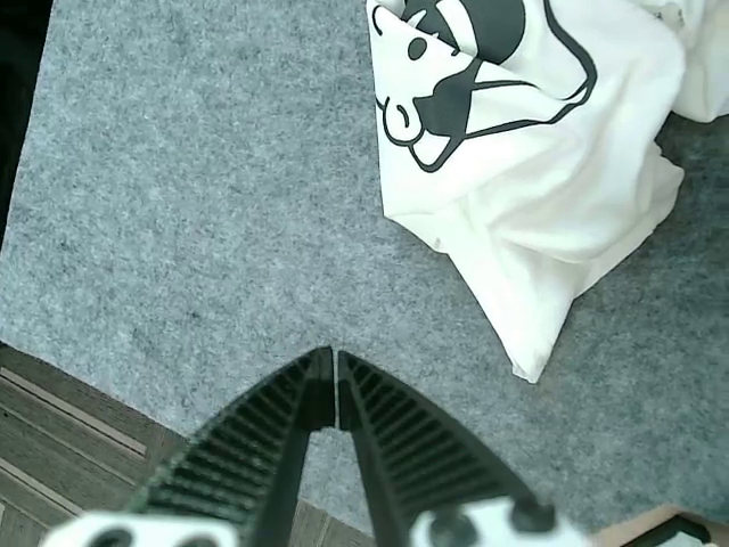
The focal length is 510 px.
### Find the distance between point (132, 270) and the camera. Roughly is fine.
33 cm

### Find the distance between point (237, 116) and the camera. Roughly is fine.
30 cm

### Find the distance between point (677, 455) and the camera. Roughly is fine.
24 cm

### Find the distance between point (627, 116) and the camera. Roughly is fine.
20 cm

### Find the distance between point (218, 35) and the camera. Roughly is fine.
30 cm

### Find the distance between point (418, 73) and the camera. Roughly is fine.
22 cm

